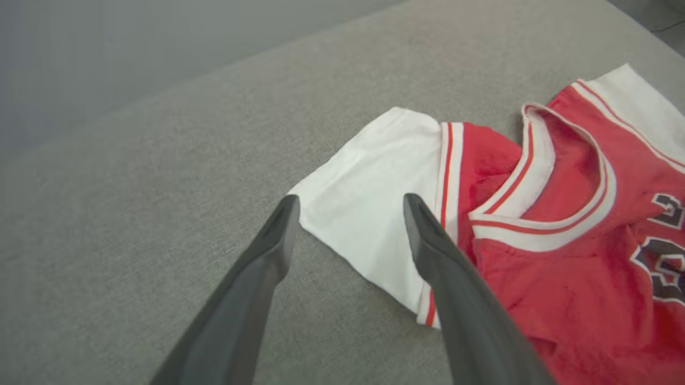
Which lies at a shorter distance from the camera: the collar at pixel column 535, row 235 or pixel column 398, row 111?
collar at pixel column 535, row 235
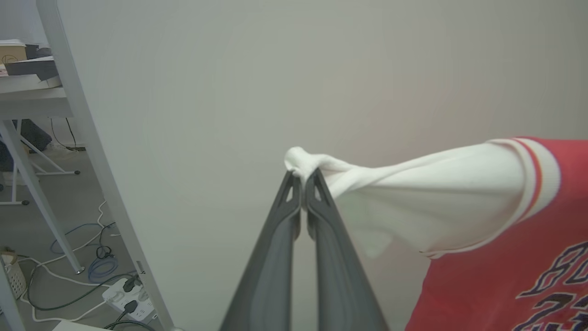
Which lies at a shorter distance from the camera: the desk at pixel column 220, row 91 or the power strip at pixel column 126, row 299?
desk
